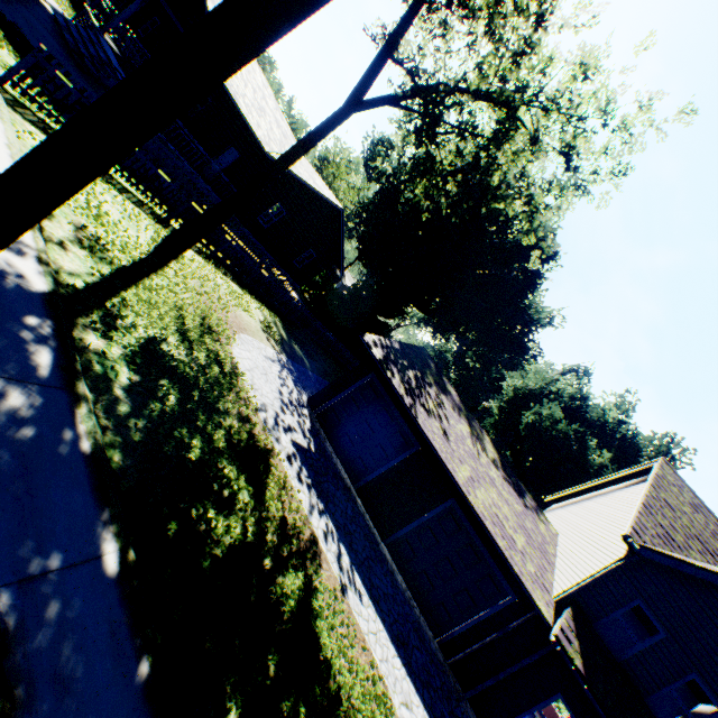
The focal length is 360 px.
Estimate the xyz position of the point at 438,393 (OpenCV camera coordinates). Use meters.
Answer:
(3.55, 1.54, 16.11)

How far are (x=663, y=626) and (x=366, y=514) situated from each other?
9.24m

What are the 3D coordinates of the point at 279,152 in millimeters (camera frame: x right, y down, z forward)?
(-4289, -11225, 19469)

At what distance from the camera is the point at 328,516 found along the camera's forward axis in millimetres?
10016

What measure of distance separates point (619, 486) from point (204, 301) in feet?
64.8

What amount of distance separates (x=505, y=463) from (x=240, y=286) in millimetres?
14793

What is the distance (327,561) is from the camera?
846cm

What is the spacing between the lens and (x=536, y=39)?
11.4 m

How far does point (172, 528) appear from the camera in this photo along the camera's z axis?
4.98m

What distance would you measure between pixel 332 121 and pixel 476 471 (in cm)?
1303

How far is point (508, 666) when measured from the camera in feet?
36.4

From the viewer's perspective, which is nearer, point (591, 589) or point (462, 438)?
point (591, 589)

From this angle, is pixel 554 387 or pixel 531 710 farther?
pixel 554 387

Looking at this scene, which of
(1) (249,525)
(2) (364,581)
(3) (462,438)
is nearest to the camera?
(1) (249,525)

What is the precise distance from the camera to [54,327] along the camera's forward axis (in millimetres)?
5199

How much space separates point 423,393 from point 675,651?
34.2 ft

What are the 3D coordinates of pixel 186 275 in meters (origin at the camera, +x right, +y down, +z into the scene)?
(-5.41, -2.63, 11.28)

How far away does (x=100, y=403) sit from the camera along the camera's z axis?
5.25 metres

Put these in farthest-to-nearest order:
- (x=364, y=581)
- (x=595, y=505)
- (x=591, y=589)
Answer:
(x=595, y=505)
(x=591, y=589)
(x=364, y=581)

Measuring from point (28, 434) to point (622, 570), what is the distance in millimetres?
14771

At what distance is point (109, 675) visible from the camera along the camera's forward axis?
10.9ft

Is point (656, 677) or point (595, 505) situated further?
point (595, 505)

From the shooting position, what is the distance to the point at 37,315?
5051mm
